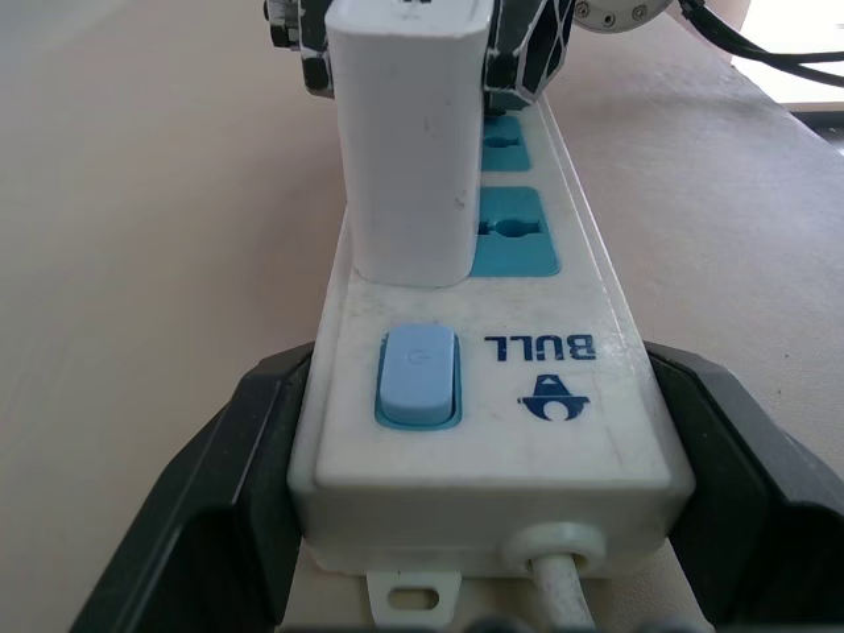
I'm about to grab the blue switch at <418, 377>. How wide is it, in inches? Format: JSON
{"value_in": 0.5}
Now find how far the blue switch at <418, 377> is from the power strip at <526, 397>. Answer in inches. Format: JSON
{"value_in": 0.7}
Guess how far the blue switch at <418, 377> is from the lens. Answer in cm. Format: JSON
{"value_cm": 8.0}
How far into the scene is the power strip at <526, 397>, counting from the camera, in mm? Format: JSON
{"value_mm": 81}
